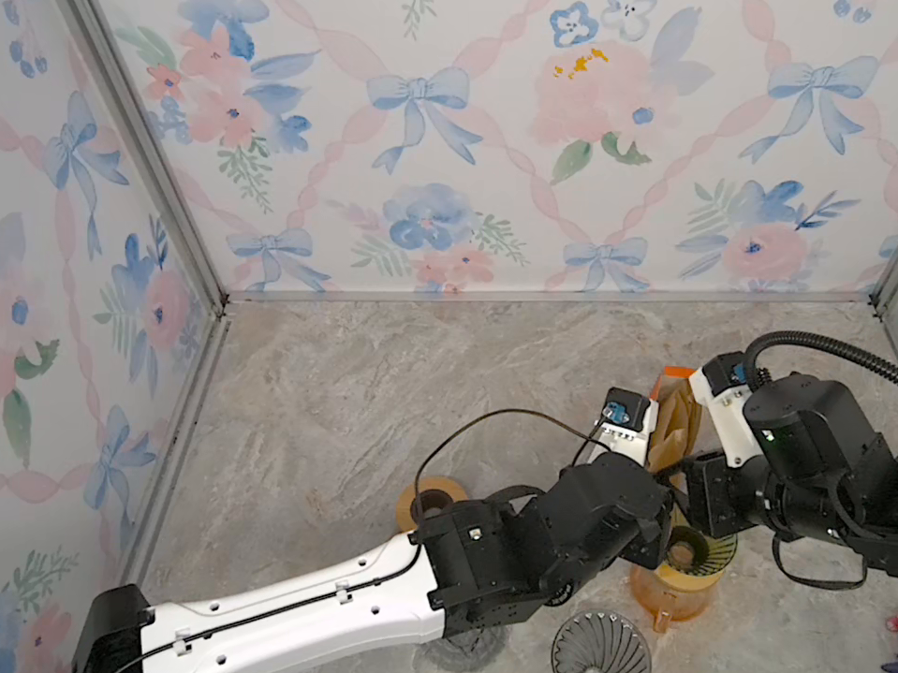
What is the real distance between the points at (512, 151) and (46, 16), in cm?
61.4
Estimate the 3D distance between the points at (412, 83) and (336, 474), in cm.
57.0
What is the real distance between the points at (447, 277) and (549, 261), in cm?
18.6
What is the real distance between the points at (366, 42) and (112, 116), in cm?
36.8
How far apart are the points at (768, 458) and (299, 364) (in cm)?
84.5
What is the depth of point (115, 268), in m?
0.982
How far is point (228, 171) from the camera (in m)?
1.091
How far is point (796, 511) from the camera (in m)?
0.516
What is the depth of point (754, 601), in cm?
90.3
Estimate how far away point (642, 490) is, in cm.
49.2
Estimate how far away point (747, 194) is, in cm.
113.5
